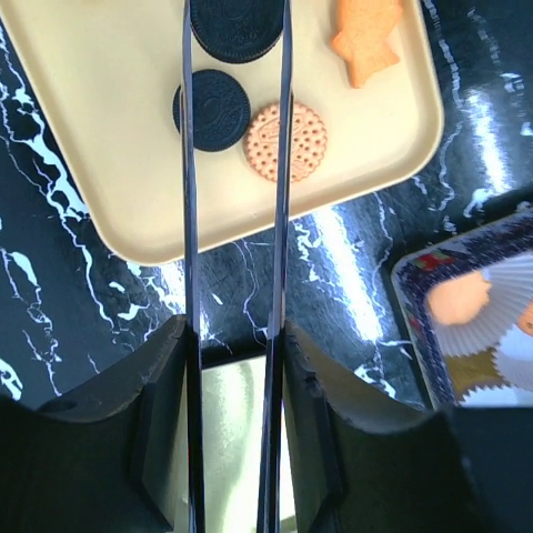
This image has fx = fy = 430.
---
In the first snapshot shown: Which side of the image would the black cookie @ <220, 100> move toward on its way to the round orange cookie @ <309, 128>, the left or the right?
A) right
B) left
A
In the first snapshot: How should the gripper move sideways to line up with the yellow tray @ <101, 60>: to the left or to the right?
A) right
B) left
B
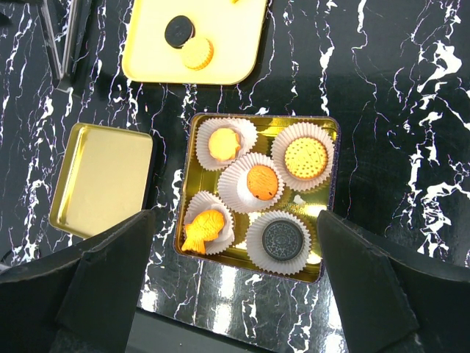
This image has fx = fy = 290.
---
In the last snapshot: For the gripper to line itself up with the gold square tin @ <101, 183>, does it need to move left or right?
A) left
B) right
A
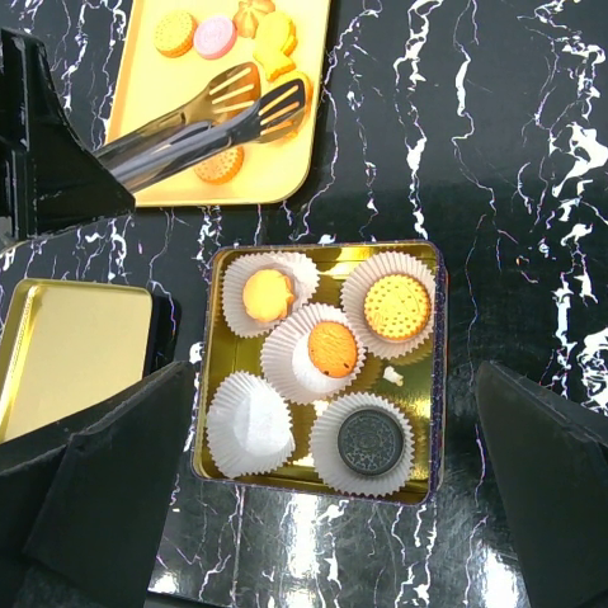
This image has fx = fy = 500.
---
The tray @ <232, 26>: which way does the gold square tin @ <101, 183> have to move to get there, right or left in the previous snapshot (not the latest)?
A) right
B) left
A
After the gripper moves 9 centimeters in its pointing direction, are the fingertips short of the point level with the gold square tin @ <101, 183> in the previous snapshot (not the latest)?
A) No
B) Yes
B
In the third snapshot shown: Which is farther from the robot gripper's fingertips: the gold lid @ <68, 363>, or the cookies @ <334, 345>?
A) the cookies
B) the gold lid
B
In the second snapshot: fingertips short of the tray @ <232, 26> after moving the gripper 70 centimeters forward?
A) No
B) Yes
A
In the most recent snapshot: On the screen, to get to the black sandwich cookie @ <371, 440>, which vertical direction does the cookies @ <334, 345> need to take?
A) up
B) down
B
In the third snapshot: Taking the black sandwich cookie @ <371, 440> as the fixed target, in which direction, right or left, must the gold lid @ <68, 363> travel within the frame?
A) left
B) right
B
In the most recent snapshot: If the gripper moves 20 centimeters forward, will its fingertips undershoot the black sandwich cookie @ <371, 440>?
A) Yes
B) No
B
